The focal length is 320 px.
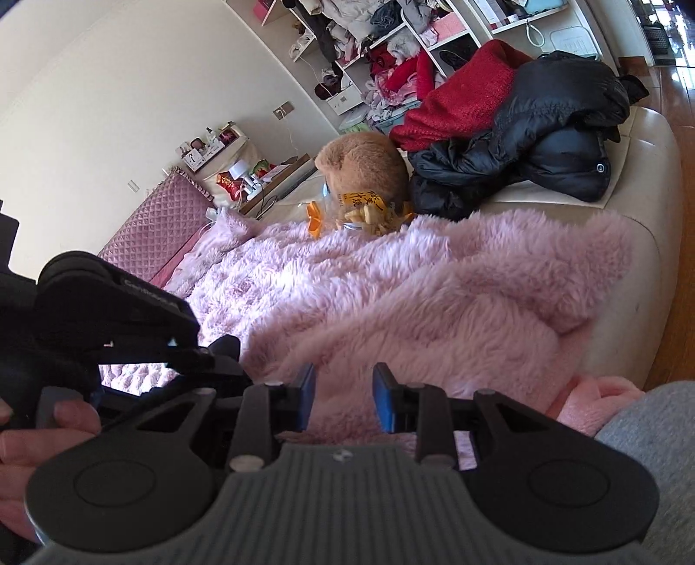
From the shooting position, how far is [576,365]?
16.5 cm

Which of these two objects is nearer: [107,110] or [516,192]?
[516,192]

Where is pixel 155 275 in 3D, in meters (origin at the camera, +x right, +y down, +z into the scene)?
(-1.234, -0.108, 1.892)

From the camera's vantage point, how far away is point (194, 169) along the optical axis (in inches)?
76.94

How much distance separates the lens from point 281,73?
2.20 m

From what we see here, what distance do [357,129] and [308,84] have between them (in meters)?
0.61

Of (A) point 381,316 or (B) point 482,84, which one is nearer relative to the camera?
(A) point 381,316

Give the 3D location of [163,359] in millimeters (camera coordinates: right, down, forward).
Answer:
(-93, 35, 148)

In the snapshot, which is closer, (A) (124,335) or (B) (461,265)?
(A) (124,335)

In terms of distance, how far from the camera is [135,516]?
3.5 cm

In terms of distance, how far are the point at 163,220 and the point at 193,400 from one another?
2.20 metres

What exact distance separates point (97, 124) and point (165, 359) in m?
2.67

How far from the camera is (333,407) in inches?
7.30

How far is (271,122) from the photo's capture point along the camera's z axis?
2275 mm

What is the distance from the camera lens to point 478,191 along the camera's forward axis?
37.1 cm

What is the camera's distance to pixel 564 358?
164mm

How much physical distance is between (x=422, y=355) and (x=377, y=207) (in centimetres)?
30.2

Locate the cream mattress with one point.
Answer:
(642, 182)
